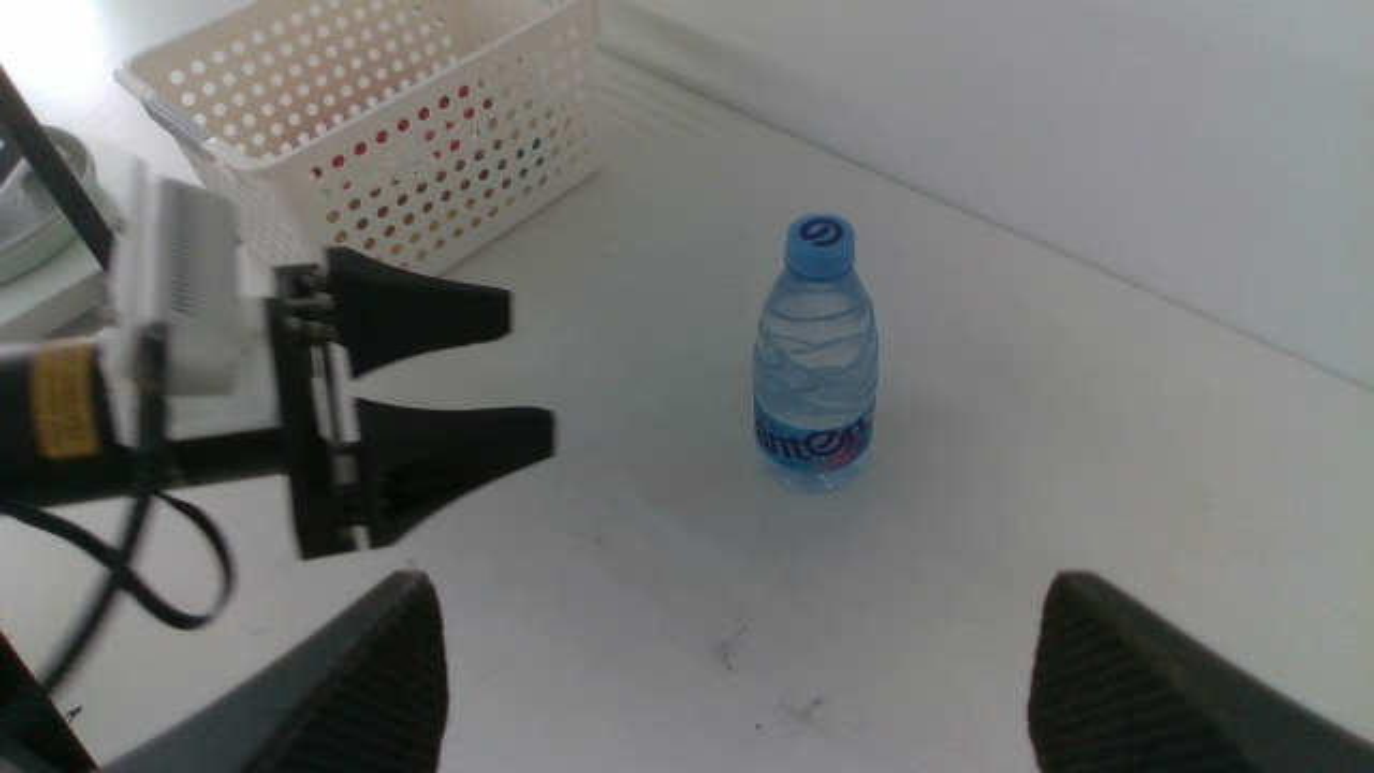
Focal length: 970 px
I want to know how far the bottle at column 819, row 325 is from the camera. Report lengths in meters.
approximately 0.447 m
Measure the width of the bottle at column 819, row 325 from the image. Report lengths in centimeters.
approximately 5.9 cm
